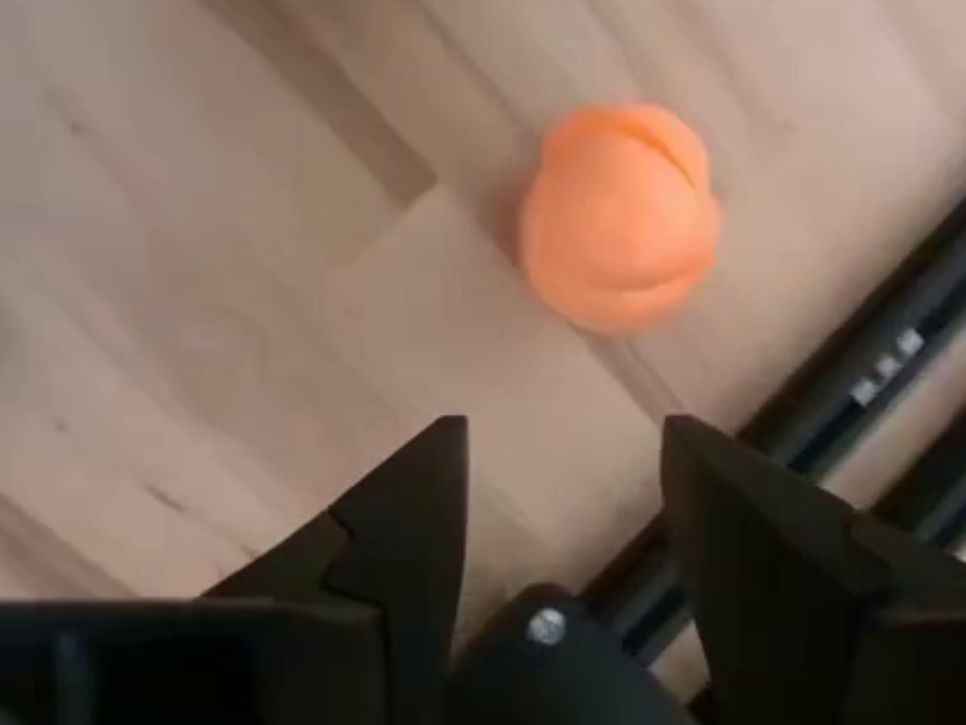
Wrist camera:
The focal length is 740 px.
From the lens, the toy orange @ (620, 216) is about 16 cm away.
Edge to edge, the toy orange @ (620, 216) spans 5 cm.
